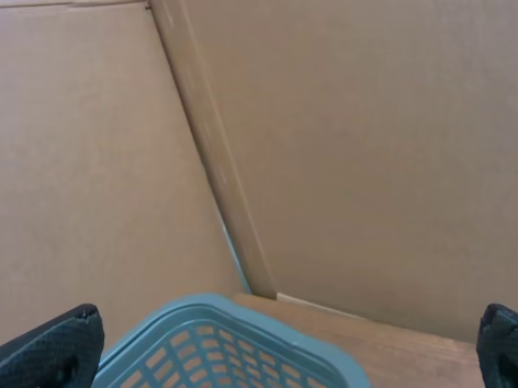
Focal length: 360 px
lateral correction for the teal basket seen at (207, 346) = left
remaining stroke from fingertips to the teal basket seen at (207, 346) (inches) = 10.9
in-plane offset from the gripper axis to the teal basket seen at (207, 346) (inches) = left 4.0; down 12.8
